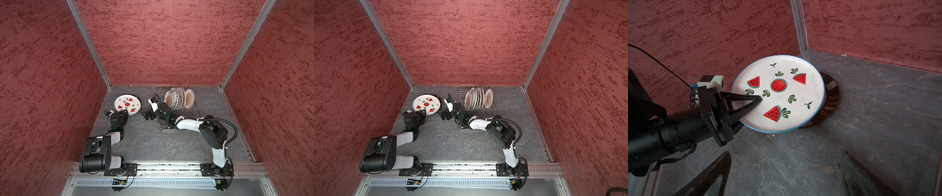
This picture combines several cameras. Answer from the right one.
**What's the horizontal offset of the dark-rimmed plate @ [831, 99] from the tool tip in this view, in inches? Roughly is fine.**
5 in right

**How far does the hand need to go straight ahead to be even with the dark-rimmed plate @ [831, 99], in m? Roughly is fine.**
~0.19 m

